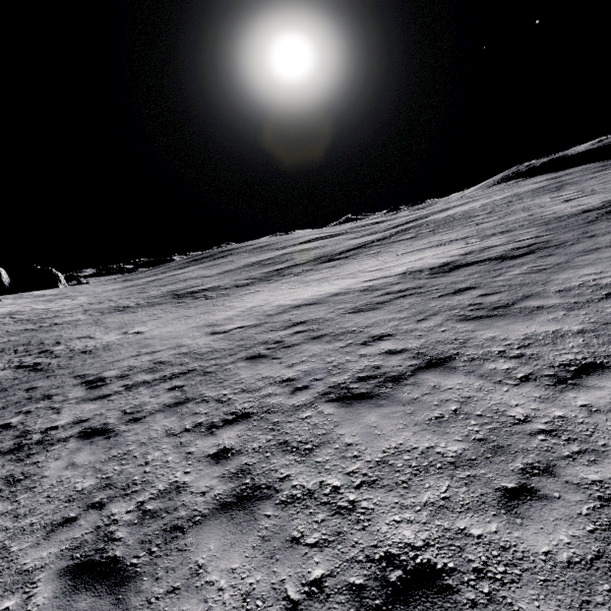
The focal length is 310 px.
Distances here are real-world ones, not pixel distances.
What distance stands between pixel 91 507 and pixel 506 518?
545cm

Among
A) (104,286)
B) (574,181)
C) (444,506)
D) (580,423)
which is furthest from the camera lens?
(104,286)

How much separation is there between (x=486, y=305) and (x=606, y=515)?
251 inches

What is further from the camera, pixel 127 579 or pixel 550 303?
pixel 550 303

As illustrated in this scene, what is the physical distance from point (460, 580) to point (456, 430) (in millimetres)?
1884

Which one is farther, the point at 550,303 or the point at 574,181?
the point at 574,181

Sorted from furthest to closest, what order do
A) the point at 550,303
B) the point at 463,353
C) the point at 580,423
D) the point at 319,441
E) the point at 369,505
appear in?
the point at 550,303, the point at 463,353, the point at 319,441, the point at 580,423, the point at 369,505

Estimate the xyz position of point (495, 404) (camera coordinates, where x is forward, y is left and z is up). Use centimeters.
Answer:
(446, -270, -142)

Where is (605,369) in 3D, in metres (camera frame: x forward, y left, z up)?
(4.54, -4.36, -0.93)

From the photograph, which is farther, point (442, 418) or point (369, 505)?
point (442, 418)

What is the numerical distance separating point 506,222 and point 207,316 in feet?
63.1

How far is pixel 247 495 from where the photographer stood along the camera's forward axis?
13.4 feet

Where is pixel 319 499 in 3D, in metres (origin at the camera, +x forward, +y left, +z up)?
(3.72, -0.16, -2.30)

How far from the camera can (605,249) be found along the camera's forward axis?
32.4ft

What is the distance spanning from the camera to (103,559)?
12.2ft

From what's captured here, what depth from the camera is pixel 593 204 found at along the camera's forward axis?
16.6 m

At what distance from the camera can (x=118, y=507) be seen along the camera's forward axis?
454 cm

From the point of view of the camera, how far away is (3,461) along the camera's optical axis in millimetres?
6993

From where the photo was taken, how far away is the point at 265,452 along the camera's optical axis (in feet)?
15.9

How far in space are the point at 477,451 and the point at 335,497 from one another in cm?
179

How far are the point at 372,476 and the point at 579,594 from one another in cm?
195

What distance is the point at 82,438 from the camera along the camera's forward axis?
7.06 metres

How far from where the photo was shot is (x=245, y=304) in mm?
18967
